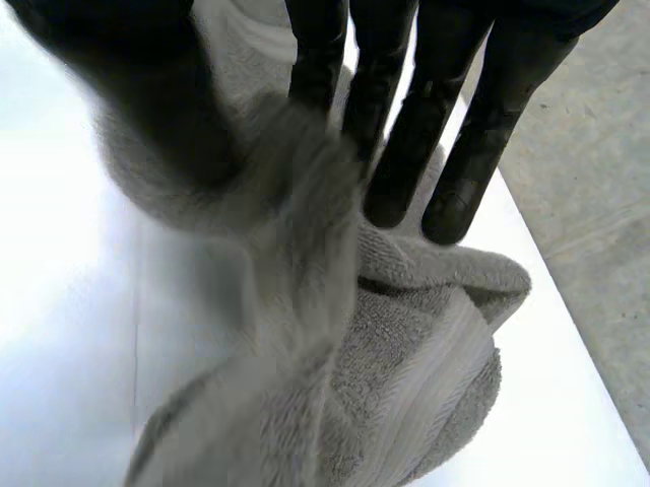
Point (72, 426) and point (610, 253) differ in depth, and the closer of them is point (72, 426).
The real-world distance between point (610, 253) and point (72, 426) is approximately 0.59 meters.
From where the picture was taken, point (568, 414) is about 0.40 meters away.
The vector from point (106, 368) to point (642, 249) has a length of 0.58 meters.
